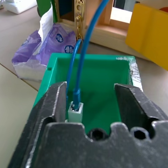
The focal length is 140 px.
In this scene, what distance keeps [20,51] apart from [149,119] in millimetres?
253

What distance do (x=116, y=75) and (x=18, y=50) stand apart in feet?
0.608

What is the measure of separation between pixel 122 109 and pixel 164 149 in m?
0.041

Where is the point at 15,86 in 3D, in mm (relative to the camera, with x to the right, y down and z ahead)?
(-122, 4, 243)

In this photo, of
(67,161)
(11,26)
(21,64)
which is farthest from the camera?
(11,26)

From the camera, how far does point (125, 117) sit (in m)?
0.086

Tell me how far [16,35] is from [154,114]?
0.399 meters

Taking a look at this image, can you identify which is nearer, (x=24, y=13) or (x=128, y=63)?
(x=128, y=63)

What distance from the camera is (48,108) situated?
0.066 meters

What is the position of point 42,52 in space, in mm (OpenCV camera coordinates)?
(-77, -58, 251)

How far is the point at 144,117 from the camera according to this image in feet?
0.215

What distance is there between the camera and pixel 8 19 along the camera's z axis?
1.403ft

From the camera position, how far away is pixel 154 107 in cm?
6.9

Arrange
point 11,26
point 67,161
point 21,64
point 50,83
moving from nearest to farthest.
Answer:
point 67,161 < point 50,83 < point 21,64 < point 11,26

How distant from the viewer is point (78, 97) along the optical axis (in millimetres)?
141

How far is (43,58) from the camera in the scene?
0.251m

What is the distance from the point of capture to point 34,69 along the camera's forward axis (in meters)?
0.237

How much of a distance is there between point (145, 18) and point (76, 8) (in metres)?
0.122

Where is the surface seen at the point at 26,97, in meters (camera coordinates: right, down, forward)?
(-0.096, 0.023, 0.227)

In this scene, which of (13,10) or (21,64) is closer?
(21,64)

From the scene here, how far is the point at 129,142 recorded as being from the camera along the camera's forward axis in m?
0.053

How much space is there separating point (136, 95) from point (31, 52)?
0.754 ft
